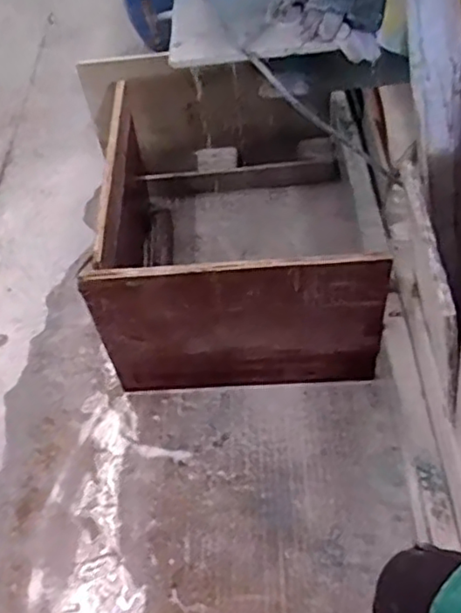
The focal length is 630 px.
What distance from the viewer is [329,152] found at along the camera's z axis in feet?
5.978

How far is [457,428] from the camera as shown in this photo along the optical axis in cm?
101.1

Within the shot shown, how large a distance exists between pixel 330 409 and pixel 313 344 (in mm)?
153

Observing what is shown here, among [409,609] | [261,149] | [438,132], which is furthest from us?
[261,149]

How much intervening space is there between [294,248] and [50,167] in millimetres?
832

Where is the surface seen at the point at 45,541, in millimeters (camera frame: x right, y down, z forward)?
(-375, 476, 1282)

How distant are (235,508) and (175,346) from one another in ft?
1.147

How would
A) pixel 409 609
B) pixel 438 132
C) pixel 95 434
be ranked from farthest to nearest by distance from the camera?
1. pixel 95 434
2. pixel 438 132
3. pixel 409 609

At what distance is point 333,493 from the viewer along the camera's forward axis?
1.308 meters

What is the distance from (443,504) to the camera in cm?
106.9

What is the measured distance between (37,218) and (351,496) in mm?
1217

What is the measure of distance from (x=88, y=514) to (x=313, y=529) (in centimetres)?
46.1

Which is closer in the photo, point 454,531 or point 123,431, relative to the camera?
point 454,531

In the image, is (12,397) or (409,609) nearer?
(409,609)

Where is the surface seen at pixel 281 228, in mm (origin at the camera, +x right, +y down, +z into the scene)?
(136, -210, 1689)

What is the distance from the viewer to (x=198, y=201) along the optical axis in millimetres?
1869

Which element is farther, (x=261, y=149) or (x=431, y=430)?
(x=261, y=149)

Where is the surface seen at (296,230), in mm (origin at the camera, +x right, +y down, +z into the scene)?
(174, -202, 1680)

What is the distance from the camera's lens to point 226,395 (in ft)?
4.791

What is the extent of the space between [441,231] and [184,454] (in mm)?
702

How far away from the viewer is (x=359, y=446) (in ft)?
4.459

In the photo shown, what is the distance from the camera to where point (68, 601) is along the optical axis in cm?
120.5

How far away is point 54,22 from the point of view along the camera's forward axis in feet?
8.124
